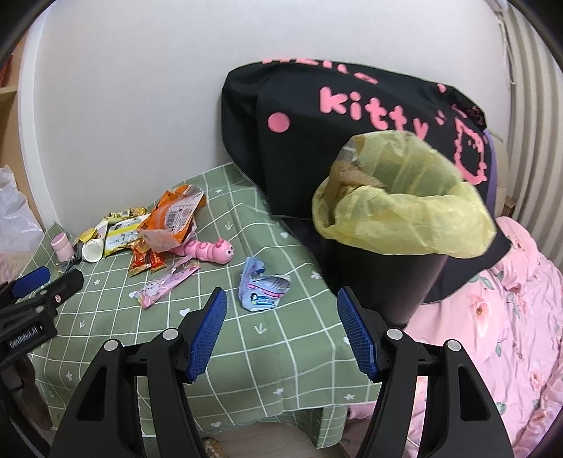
On which side should I place a label so it stays clear of the yellow liner, left or right?
Answer:
Left.
If the image centre were the origin and the x-axis pointed left, would the yellow liner's x value be positive or negative?
Answer:
Negative.
If the pink wrapper at pixel (169, 282) and the yellow liner were towed in a line straight toward the camera, would the yellow liner be in front?
Answer:
Yes.
Of the blue crumpled wrapper at pixel (262, 287) or the pink wrapper at pixel (169, 282), which would a left-moving sweep hit last?
Answer:
The pink wrapper.
Would nudging the blue crumpled wrapper at pixel (262, 287) rightward in the camera's view give it more room from the pink wrapper at pixel (169, 282)?
Answer:
Yes.
Someone says the pink caterpillar toy is farther from the camera than the yellow liner. Are they right?
Answer:
Yes.
